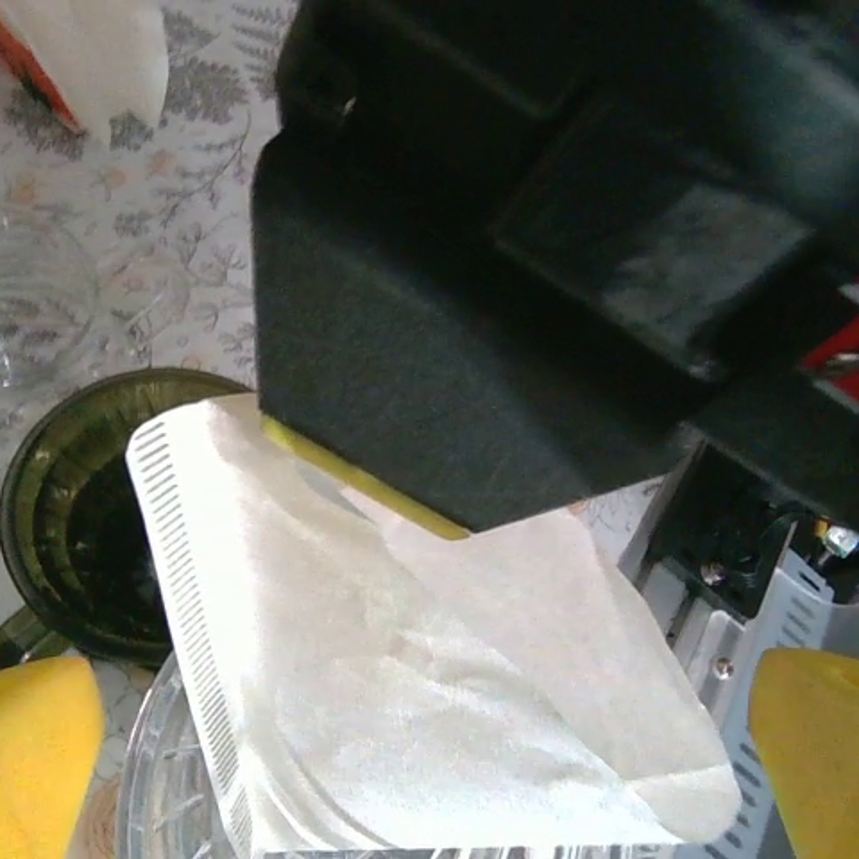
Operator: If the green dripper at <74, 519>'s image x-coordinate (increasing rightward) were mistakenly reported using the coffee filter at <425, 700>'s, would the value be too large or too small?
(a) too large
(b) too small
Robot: a
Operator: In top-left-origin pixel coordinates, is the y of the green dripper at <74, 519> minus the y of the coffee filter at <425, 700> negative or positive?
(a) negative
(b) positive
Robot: a
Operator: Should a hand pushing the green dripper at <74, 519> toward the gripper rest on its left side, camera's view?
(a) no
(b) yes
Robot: b
